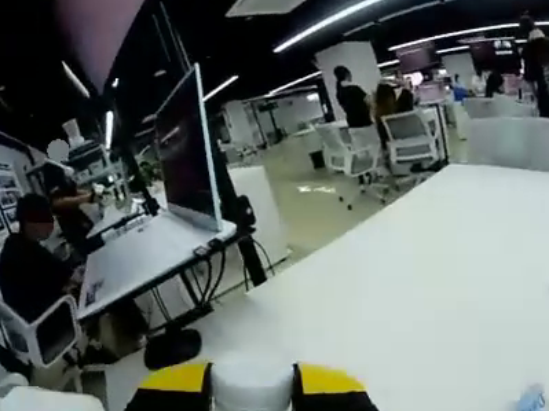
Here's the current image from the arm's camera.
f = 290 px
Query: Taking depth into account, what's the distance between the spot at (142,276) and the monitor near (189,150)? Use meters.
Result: Best guess: 0.212 meters.
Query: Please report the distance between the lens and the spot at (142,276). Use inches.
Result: Maybe 14.2 inches.
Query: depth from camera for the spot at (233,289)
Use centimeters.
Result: Around 201.6 centimeters.
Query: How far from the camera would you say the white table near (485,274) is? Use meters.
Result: About 0.357 meters.
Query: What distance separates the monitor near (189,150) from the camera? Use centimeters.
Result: The camera is 44.9 centimeters from the monitor near (189,150).
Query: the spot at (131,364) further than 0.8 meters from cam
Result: no
